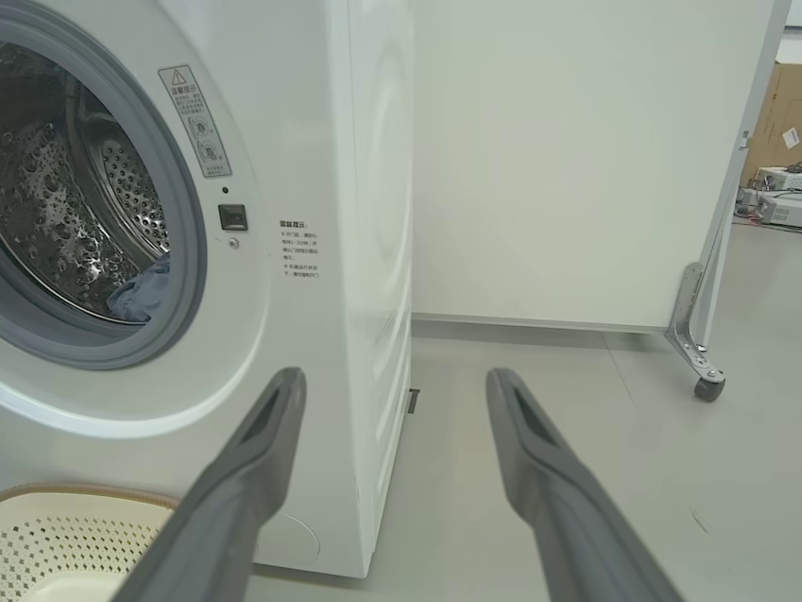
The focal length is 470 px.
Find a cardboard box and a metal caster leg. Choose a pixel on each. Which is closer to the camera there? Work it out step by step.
Cardboard box: at (799, 107), depth ≈ 217.5 cm
Metal caster leg: at (711, 381), depth ≈ 83.9 cm
Depths: 83.9 < 217.5
Answer: metal caster leg
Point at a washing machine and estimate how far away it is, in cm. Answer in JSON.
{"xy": [107, 173], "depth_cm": 68.0}
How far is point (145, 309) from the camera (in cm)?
52.5
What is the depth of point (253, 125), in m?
0.309
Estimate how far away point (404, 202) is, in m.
0.600
